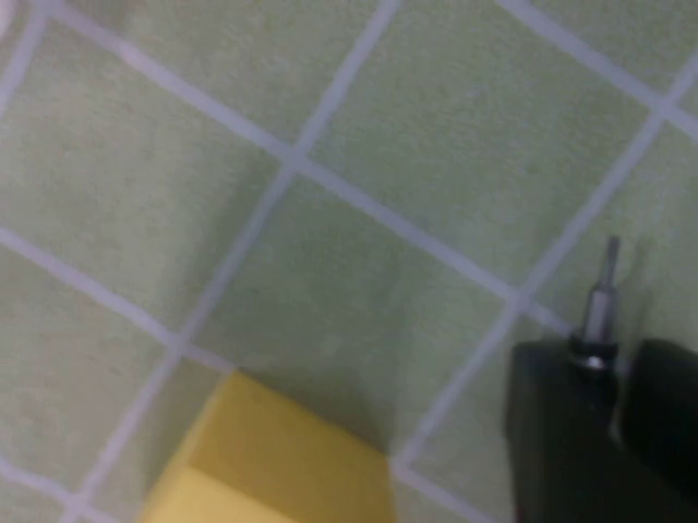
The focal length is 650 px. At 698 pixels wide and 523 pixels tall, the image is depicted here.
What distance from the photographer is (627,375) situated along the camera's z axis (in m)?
0.12

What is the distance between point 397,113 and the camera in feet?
0.38

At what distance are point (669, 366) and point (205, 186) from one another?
0.276 feet

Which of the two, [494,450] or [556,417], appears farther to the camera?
[494,450]

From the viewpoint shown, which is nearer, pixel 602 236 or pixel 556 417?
pixel 556 417

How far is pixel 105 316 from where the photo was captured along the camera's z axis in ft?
0.40

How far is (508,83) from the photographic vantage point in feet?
0.38

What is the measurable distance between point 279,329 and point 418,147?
4.2 cm

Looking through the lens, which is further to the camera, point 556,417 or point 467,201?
point 467,201

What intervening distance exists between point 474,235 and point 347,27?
0.04 m

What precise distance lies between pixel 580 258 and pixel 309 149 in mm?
54

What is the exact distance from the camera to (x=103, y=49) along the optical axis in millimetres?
113

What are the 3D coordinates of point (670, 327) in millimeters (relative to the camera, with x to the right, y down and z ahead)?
(62, 11, 124)

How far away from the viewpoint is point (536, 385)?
100mm

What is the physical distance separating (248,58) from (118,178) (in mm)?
31

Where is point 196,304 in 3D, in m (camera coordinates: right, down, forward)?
(-0.027, 0.007, 0.123)

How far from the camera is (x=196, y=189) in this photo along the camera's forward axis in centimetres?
11.9

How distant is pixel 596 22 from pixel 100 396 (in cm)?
11.2

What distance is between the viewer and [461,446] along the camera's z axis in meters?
0.13

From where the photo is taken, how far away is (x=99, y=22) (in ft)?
0.37

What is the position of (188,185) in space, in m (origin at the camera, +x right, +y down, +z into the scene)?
(-0.027, -0.015, 0.118)
